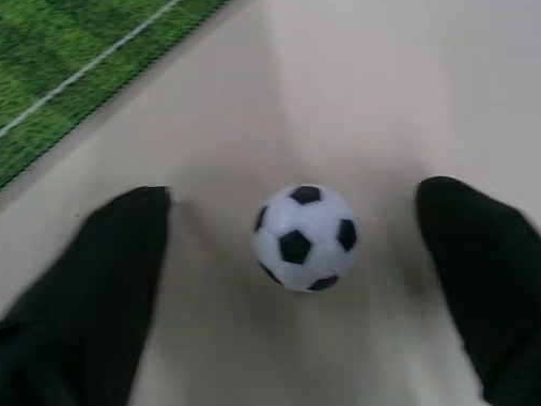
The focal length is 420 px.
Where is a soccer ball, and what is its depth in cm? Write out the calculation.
Location: (304, 234)
Edges: (305, 185), (305, 291)
Apparent span = 291 - 185 = 106 px
Physical span: about 2.2 cm
Distance = focal length * physical span / apparent span = 420 * 2.2 / 106 = 8.7 cm
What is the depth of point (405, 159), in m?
0.113
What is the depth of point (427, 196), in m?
0.091
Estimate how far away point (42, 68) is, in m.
0.121
